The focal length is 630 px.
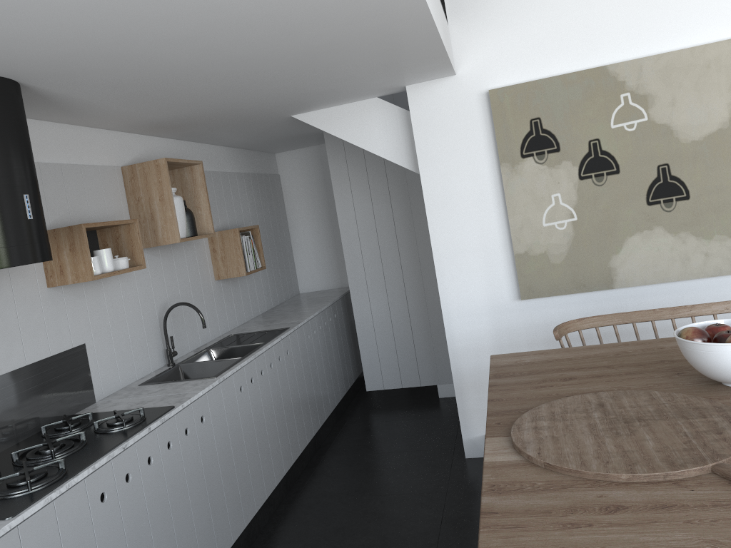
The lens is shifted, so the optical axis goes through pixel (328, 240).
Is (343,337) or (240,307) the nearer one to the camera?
(240,307)

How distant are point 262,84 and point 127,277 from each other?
1324mm

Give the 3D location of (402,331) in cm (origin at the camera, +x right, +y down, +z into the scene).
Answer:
(60, 74, 513)

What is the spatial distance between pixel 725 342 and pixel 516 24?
7.56 ft

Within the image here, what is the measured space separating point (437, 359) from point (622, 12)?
2833 mm

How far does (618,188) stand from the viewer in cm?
345

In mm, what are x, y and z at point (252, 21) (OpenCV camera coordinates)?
(-260, -734, 2117)

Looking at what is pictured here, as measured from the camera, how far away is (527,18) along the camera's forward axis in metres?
3.56

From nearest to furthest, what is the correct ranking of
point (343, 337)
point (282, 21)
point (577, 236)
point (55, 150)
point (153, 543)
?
1. point (282, 21)
2. point (153, 543)
3. point (55, 150)
4. point (577, 236)
5. point (343, 337)

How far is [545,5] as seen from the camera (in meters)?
3.53

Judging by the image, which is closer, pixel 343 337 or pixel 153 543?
pixel 153 543

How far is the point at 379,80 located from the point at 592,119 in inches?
46.7

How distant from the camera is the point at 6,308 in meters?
2.65

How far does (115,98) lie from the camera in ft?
9.35

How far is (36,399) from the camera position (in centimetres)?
273

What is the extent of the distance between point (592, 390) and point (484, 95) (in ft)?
6.76

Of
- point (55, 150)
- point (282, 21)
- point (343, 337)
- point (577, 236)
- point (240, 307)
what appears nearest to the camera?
point (282, 21)

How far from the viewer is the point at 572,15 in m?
3.50

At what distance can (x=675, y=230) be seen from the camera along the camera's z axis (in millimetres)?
3398

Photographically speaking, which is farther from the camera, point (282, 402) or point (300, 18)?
point (282, 402)

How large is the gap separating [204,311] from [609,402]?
2948 mm

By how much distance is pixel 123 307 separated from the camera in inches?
135

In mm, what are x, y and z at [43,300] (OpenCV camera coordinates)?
(-1296, 275, 2869)
